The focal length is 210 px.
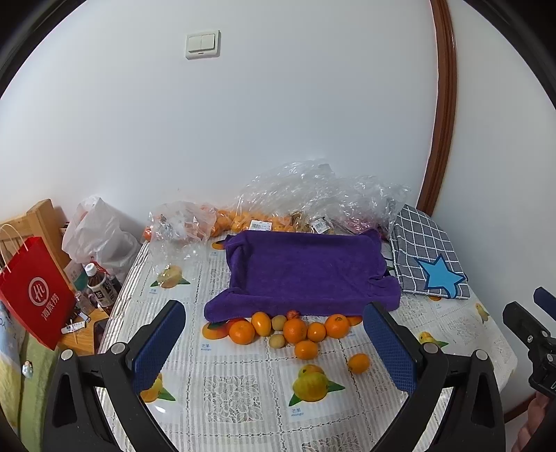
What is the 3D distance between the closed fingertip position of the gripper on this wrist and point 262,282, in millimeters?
300

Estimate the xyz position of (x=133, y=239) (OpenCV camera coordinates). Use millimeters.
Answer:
(-451, -5, 578)

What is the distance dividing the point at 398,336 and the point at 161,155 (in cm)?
64.6

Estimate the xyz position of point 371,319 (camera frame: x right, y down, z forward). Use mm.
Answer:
(51, 42, 99)

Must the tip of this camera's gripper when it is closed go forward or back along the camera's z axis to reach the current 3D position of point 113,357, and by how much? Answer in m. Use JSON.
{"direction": "back", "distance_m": 0.076}

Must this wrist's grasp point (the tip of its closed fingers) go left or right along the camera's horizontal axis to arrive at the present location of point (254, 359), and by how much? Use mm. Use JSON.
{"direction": "left", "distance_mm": 31}

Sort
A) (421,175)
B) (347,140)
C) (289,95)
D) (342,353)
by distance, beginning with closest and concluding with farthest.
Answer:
(342,353)
(289,95)
(347,140)
(421,175)

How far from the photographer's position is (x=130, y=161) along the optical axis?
1.646ft

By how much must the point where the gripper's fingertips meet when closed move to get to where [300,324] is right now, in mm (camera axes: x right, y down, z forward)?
(42, 97, 189)

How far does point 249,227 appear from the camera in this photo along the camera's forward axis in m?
0.556

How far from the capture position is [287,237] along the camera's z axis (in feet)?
1.706

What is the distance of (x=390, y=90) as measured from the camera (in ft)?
1.557

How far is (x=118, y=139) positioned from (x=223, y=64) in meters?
0.369

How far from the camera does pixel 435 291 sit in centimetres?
38.7

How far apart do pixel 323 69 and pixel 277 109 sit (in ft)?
0.597

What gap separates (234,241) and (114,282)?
0.382m

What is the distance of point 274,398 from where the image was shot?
23.9cm

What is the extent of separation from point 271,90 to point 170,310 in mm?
570

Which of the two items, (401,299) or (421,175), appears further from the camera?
(421,175)

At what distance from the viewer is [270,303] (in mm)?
352

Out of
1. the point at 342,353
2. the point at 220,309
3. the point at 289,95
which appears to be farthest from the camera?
the point at 289,95

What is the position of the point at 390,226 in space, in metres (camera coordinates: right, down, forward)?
(0.314, -0.039, 0.522)

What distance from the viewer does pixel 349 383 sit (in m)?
0.258

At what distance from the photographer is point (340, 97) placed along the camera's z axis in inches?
19.30

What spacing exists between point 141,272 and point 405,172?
0.871 metres

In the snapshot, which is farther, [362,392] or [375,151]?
[375,151]
